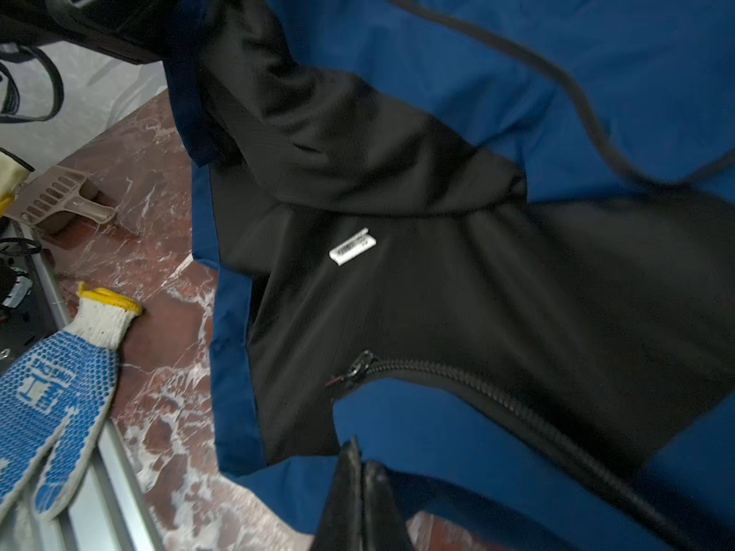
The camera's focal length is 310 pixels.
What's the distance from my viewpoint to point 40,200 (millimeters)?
around 391 mm
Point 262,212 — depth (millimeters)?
around 301 mm
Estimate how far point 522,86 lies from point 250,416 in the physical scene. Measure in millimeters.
around 268 mm
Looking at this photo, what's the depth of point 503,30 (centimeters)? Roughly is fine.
around 20 cm
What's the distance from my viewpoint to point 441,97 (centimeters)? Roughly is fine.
around 21 cm
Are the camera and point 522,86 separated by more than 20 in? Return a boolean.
false
